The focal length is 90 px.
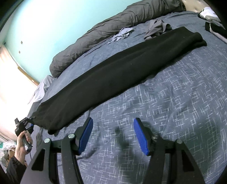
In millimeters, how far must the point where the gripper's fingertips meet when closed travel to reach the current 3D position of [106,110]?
58

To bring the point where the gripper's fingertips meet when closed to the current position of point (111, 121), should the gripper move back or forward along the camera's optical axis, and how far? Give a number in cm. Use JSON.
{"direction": "forward", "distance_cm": 3.4}

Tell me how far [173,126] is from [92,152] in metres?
0.151

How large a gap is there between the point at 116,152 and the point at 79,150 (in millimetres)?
84

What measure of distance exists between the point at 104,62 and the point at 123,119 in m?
0.213

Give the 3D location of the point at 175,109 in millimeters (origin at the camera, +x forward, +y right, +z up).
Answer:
(106, 94, -19)

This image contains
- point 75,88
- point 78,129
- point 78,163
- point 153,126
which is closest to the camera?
point 78,129

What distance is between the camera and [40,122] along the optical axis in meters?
0.308

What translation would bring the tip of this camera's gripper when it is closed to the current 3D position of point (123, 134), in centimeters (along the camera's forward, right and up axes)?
(0.7, 1.7, -2.6)

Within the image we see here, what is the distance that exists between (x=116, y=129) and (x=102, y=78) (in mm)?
140

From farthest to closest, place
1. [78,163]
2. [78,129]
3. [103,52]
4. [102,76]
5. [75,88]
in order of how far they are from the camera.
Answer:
1. [103,52]
2. [75,88]
3. [102,76]
4. [78,163]
5. [78,129]

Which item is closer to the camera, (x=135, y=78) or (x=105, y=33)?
(x=135, y=78)

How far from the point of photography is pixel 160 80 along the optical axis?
0.151 m

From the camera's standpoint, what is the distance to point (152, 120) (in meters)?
0.123

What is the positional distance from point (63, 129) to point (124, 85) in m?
0.233

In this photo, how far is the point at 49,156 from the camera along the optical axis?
0.045m

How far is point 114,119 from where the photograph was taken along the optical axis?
0.527 feet

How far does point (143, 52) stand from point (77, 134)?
0.227m

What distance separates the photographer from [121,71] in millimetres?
207

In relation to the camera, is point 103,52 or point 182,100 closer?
point 182,100

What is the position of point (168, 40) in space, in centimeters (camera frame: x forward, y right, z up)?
(16.5, 15.2, 15.6)

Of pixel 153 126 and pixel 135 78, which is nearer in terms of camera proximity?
pixel 153 126

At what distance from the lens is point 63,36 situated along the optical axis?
0.842m

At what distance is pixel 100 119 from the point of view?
0.179 meters

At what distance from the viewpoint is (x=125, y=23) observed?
1.752ft

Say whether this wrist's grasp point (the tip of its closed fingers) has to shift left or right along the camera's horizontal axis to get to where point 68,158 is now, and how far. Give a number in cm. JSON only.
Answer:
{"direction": "left", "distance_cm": 3.4}

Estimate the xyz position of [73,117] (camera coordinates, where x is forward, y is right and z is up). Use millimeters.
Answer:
(224, -113, -57)
